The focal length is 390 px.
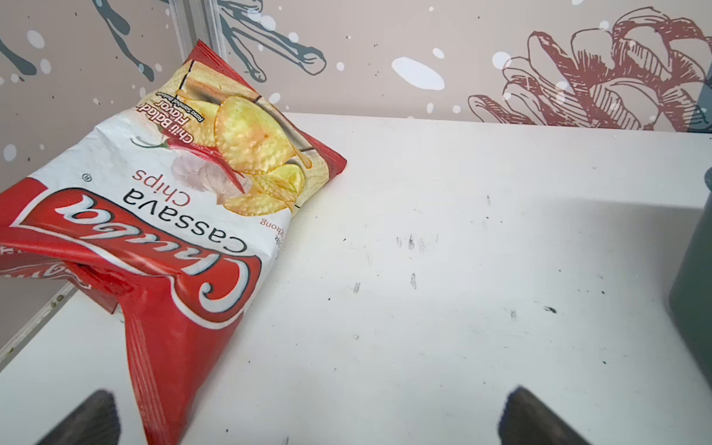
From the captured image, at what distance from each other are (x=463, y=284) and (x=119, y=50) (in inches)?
15.09

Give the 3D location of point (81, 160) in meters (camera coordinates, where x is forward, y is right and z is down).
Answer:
(0.227, -0.174, -0.036)

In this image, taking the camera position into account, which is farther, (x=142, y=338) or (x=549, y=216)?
(x=549, y=216)

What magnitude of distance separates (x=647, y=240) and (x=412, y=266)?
17.3 cm

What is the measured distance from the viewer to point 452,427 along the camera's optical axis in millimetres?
214

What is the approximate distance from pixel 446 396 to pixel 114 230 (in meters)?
0.20

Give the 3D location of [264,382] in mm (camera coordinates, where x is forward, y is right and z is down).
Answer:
(227, -54, 84)

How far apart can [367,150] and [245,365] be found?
0.843 ft

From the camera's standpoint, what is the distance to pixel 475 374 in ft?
0.77

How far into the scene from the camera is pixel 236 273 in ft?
0.73

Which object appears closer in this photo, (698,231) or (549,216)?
(698,231)

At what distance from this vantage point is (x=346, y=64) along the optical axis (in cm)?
47.7

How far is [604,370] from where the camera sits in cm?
24.0

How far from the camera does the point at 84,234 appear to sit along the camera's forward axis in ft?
0.63

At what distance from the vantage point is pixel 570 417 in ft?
0.72

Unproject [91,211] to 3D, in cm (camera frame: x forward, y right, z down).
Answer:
(21.3, -15.6, -0.6)

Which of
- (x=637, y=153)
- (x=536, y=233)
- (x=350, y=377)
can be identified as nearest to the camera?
(x=350, y=377)

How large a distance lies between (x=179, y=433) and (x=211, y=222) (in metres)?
0.11

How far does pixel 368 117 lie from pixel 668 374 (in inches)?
14.49

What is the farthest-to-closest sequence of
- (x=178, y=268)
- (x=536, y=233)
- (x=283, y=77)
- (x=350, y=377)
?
(x=283, y=77) → (x=536, y=233) → (x=350, y=377) → (x=178, y=268)

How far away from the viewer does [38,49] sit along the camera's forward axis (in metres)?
0.28

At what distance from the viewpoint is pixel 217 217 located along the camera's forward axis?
0.847 ft
